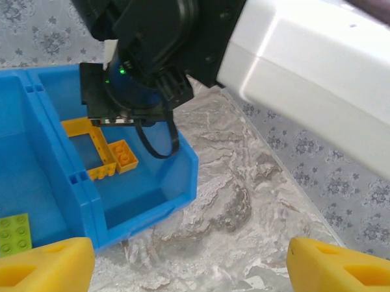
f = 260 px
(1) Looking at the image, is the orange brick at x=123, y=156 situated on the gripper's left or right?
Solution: Left.
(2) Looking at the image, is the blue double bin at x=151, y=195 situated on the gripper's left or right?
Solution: Left.
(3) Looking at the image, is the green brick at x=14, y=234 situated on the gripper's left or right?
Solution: Left.
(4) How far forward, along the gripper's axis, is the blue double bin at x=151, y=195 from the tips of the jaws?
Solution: 27.5 centimetres.
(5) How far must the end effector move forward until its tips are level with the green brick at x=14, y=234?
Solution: 15.5 centimetres.
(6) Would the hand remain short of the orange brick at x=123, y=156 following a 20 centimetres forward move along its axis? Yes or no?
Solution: Yes.
